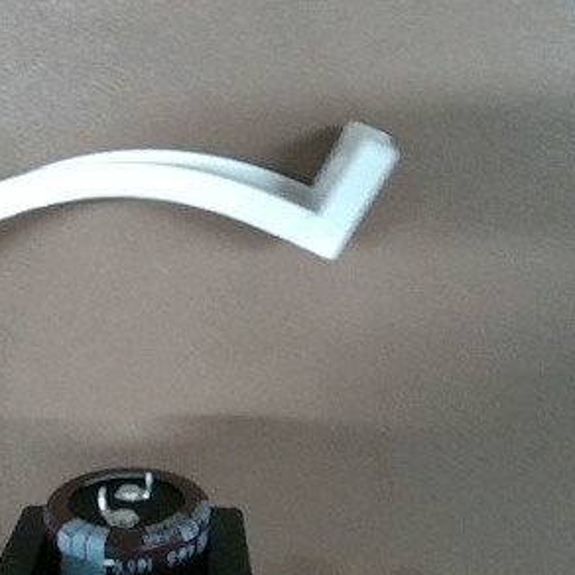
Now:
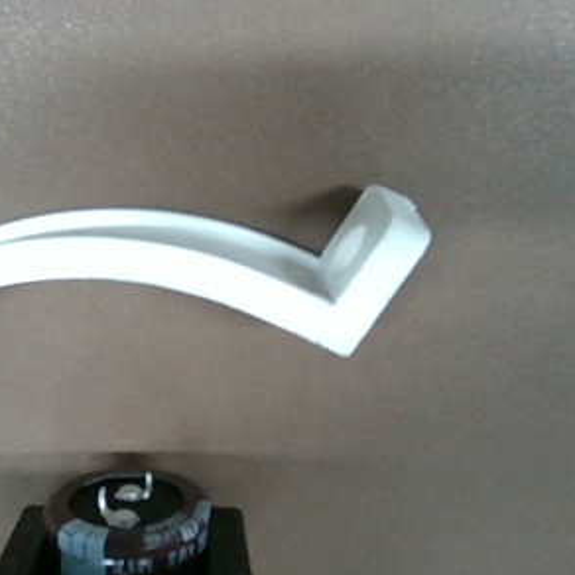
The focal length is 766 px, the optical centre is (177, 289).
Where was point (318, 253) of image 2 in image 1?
[308, 182]
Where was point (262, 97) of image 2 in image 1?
[260, 53]
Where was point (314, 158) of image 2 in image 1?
[305, 103]
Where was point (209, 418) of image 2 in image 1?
[222, 333]
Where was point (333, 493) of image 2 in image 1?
[332, 400]
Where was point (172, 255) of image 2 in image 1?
[183, 175]
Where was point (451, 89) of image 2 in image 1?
[420, 41]
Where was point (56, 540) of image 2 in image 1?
on the gripper
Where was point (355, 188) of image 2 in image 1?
[339, 127]
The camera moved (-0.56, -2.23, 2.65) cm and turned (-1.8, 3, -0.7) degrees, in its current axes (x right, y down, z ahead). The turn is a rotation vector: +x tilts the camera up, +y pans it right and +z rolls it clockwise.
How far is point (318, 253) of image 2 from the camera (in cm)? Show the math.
Match in image 1: (308, 182)
Lens distortion: small
With the camera's turn undone = (308, 182) rotated by (1.8, -3, 0.7) degrees = (269, 160)
Parallax in y = 160 - 253 = -93 px
Pixels from centre = 160 - 289 = -129 px
Depth = (focal length * move down - pixels from centre * move ahead) / parallax = (766 * (-2.23) - (-129) * 2.65) / (-93) = (-1708.18 - (-341.85)) / (-93) = -1366.33 / (-93) = 14.7 cm
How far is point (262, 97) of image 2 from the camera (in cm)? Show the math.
Match in image 1: (260, 53)
Lens distortion: small
With the camera's turn undone = (260, 53) rotated by (1.8, -3, 0.7) degrees = (223, 28)
Parallax in y = 28 - 97 = -69 px
Pixels from centre = 28 - 289 = -261 px
Depth = (focal length * move down - pixels from centre * move ahead) / parallax = (766 * (-2.23) - (-261) * 2.65) / (-69) = (-1708.18 - (-691.65)) / (-69) = -1016.53 / (-69) = 14.7 cm
